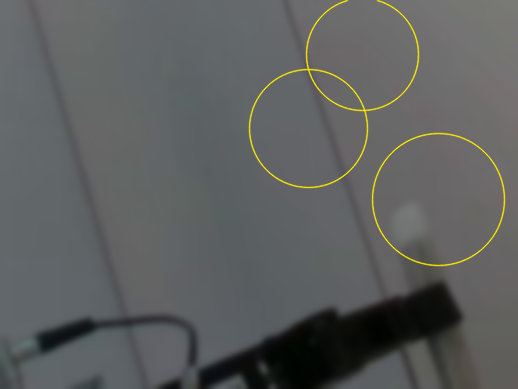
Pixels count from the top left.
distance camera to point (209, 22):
803 millimetres
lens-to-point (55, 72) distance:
1039 millimetres
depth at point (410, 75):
640 millimetres
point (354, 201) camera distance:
701 millimetres
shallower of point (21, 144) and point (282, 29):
point (282, 29)
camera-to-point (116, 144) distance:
963 millimetres
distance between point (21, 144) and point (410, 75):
507 millimetres
